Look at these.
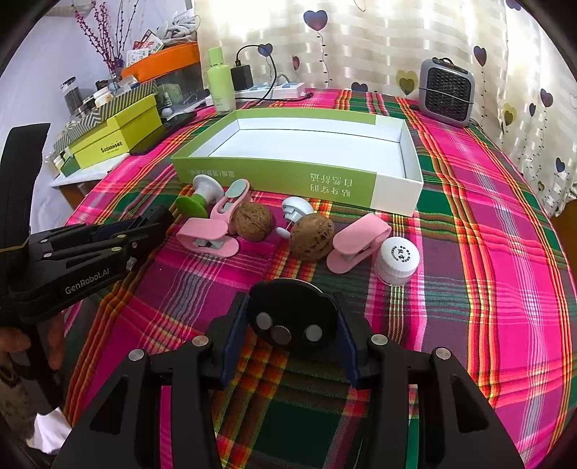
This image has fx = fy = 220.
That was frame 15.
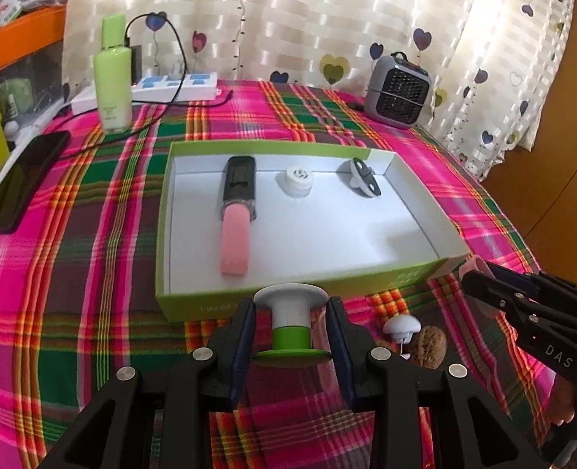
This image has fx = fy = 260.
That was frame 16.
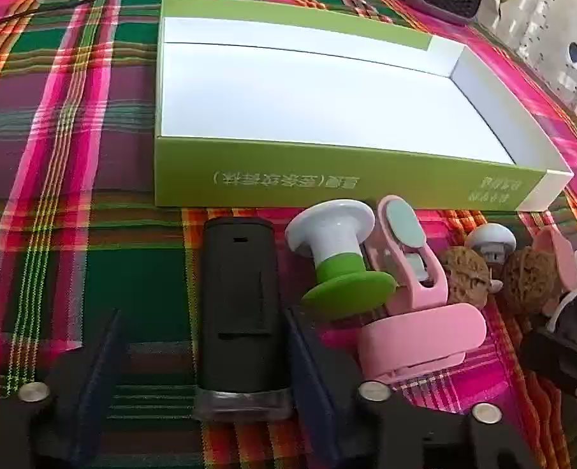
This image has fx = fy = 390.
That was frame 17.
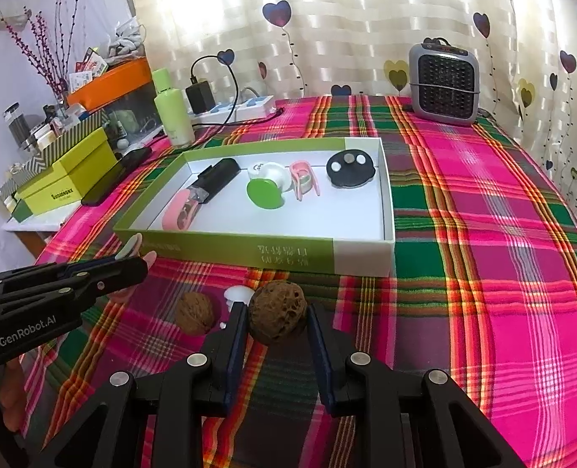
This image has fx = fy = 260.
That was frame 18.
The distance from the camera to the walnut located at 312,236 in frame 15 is 13cm.
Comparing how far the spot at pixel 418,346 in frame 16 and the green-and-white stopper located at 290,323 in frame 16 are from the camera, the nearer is the green-and-white stopper located at 290,323 in frame 16.
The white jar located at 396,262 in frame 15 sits 12cm from the camera.
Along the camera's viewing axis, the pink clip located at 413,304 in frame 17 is 13cm out.
